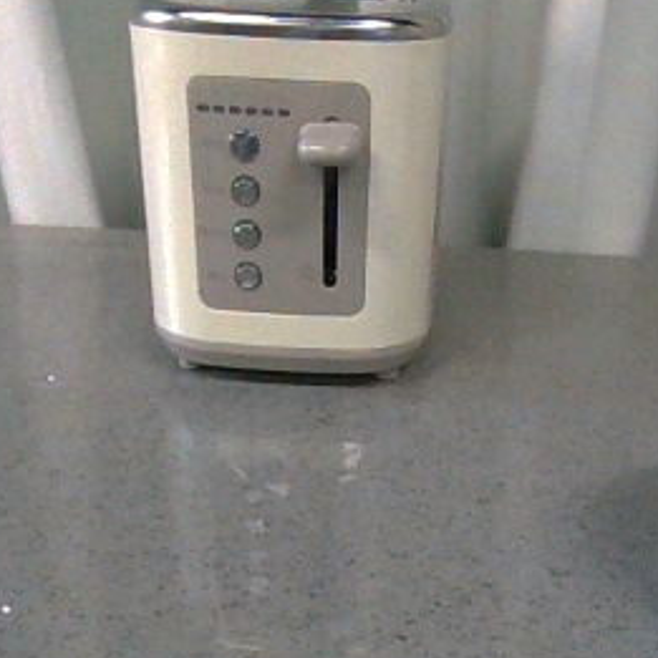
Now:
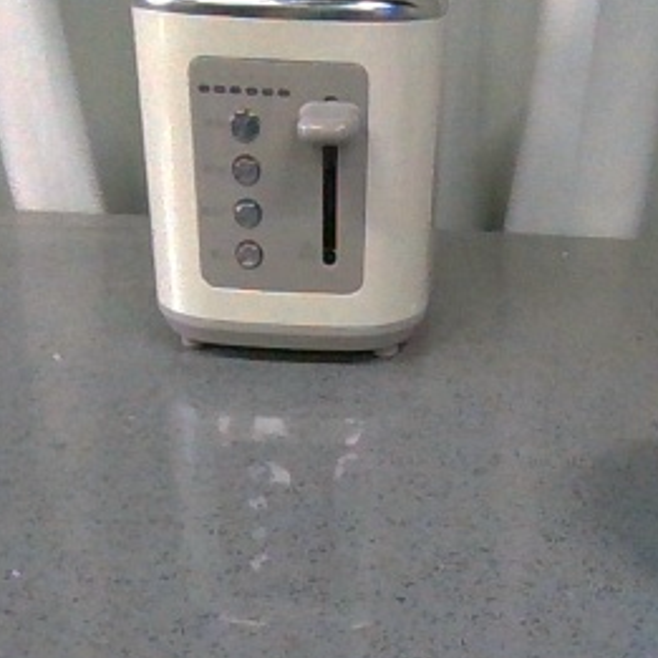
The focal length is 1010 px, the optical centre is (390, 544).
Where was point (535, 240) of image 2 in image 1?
[539, 258]
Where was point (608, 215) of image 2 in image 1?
[613, 233]
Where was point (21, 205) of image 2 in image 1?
[18, 219]
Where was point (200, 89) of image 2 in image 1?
[199, 109]
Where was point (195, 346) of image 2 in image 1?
[192, 368]
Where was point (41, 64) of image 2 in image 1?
[39, 77]
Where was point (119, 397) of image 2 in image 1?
[115, 420]
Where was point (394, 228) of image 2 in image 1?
[396, 250]
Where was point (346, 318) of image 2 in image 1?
[347, 341]
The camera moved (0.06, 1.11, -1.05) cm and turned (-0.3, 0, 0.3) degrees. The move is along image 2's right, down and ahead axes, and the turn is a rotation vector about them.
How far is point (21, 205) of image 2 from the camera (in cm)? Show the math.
Same point in image 1: (18, 219)
Lens distortion: small
Without the rotation = (18, 219) rotated by (0.3, 0, -0.3) degrees = (16, 215)
Disparity in y = 215 - 205 = 10 px
Pixels from centre = 215 - 544 = -329 px
Depth = (focal length * move down - pixels from centre * move ahead) / disparity = (1010 * 1.11 - (-329) * (-1.05)) / 10 = (1121.1 - 345.45) / 10 = 775.65 / 10 = 77.6 cm
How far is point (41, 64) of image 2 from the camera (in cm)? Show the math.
Same point in image 1: (39, 77)
Lens distortion: small
Without the rotation = (39, 77) rotated by (0.3, 0, -0.3) degrees = (36, 72)
Disparity in y = 72 - 64 = 8 px, too small to triangulate
Depth: about 72.4 cm
